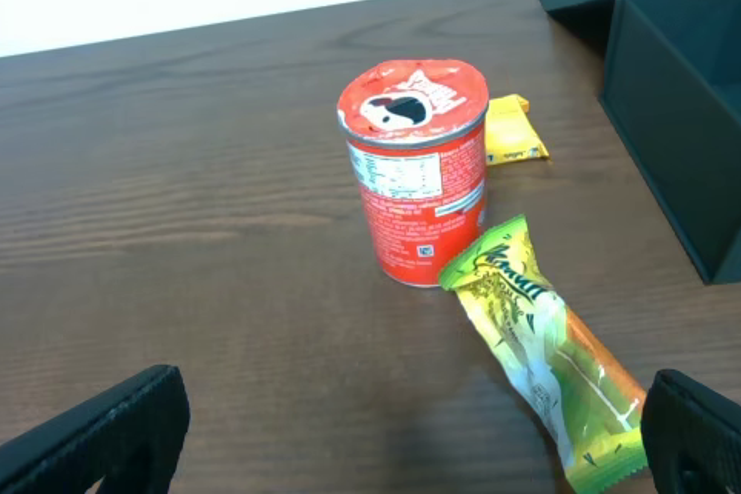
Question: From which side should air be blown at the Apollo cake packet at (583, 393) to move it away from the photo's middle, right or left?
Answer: Left

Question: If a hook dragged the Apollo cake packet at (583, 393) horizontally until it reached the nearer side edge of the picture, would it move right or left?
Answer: Right

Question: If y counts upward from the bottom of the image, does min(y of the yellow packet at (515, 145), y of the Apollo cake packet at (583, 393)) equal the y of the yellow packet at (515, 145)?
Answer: No

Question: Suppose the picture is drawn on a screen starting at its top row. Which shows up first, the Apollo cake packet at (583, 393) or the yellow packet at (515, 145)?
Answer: The yellow packet

